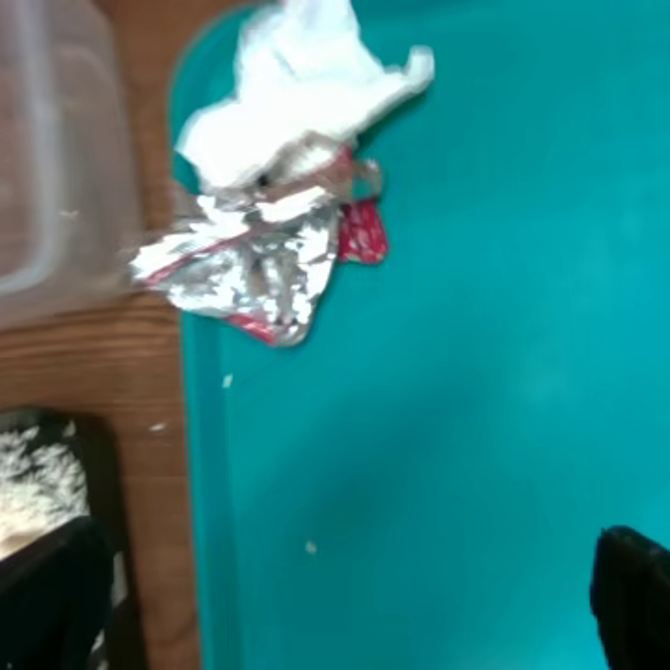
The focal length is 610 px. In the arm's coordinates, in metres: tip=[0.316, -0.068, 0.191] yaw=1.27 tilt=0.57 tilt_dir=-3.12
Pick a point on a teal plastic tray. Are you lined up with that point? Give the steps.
Teal plastic tray: at (589, 369)
Spot straight below the gripper: (431, 439)
Error right in the image: about 0.072 m
Error up in the image: about 0.034 m
Image right, in the arm's axes = (cos(yaw), sin(yaw)) = (cos(1.27), sin(1.27)) = (0.296, 0.955)
Image up, in the arm's axes = (-sin(yaw), cos(yaw)) = (-0.955, 0.296)
Move = error right * image right + error up * image up = 0.072 * (0.296, 0.955) + 0.034 * (-0.955, 0.296) = (-0.011, 0.079) m
New position = tip + move = (0.316, -0.068) + (-0.011, 0.079) = (0.305, 0.011) m
Distance to move = sqrt((-0.011)^2 + 0.079^2) = 0.080 m
Lined up (within 0.02 m)? 0.080 >= 0.02, so no
